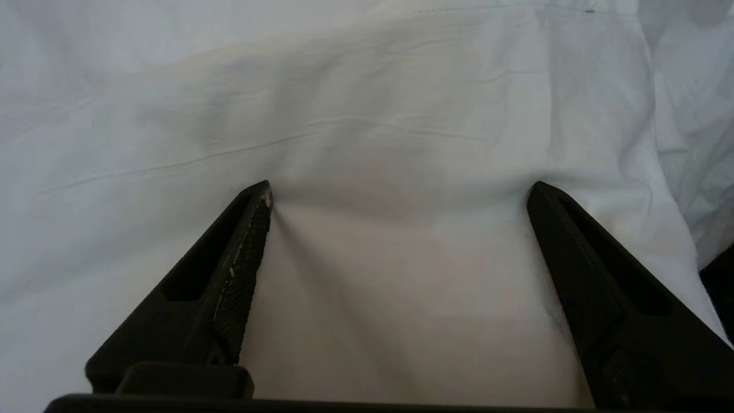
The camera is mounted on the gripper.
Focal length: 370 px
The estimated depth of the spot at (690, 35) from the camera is 0.213 metres.
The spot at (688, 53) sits 0.221 metres from the camera.
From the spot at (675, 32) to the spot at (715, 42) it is 0.040 metres.
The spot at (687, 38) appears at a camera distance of 0.214 metres.
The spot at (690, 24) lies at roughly 0.207 metres from the camera.
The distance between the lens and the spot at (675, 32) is 0.206 metres.
